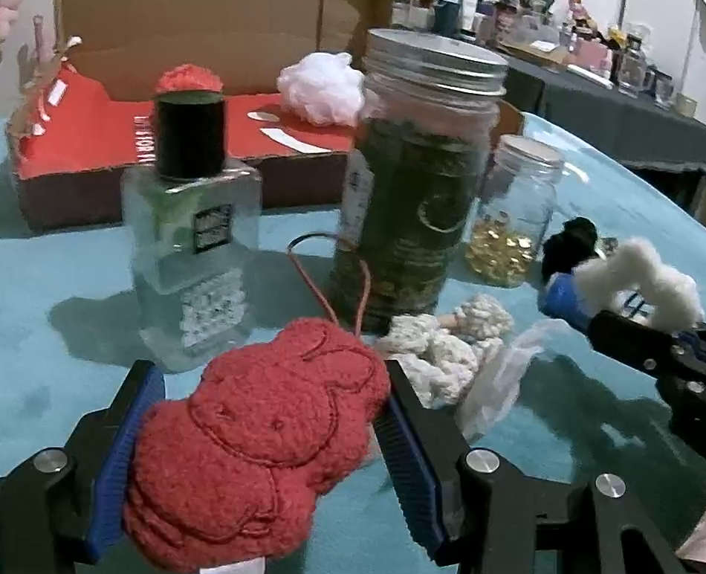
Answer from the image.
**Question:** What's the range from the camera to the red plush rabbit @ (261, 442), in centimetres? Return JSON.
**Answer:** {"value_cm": 8.4}

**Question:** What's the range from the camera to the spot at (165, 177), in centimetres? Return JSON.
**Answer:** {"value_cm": 13.6}

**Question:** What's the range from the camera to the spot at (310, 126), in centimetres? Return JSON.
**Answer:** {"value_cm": 41.2}

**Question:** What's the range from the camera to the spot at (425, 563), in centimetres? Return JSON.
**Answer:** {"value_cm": 12.9}

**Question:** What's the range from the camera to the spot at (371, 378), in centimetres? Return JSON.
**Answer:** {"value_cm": 10.1}

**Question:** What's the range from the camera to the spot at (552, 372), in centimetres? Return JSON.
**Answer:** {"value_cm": 21.0}

